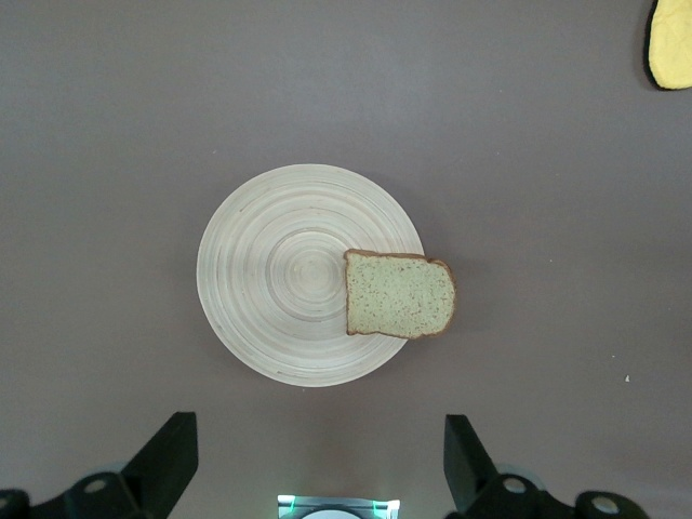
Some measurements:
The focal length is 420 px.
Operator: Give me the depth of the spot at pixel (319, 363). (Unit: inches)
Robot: 22.9 in.
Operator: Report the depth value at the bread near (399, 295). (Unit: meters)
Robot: 0.532 m.
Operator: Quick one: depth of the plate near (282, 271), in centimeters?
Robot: 56.8 cm.
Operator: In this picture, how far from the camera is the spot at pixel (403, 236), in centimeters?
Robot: 53.4 cm.
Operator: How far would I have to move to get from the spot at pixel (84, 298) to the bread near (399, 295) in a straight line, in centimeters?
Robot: 44.1 cm.
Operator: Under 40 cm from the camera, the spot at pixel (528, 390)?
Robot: No.
